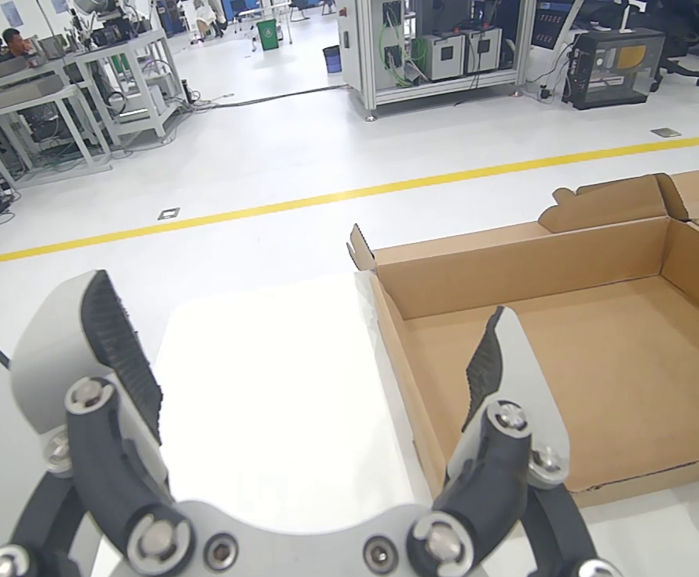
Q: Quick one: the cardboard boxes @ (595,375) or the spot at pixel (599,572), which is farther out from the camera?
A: cardboard boxes @ (595,375)
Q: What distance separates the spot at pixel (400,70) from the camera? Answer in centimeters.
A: 293.9
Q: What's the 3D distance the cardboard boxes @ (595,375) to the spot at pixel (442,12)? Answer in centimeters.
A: 348.9
